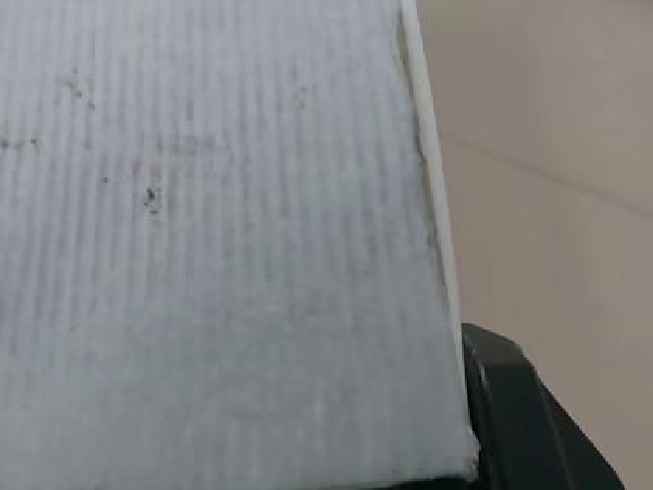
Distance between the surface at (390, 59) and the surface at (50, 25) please About 1.9 inches apart.
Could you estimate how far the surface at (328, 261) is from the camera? It's 2.6 inches away.
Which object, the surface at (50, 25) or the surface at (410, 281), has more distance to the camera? The surface at (50, 25) is deeper.
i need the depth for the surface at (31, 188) 3.1 inches from the camera.
